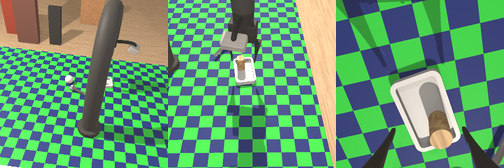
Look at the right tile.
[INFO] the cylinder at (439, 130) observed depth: 7.3 inches
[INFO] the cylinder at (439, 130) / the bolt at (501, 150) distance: 4.7 inches
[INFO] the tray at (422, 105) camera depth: 9.0 inches
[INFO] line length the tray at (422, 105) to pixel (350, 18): 5.6 inches
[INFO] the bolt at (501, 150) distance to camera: 9.2 inches
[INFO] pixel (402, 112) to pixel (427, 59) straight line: 3.1 inches
